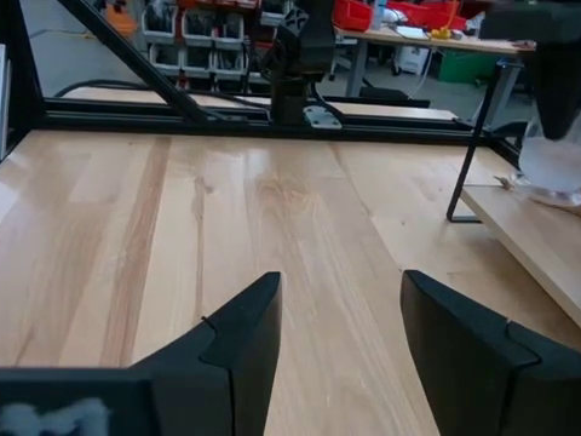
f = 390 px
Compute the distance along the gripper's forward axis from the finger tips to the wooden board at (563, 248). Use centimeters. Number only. 23.9
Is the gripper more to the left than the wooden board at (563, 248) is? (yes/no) yes
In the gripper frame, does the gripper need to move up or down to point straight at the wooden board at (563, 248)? down
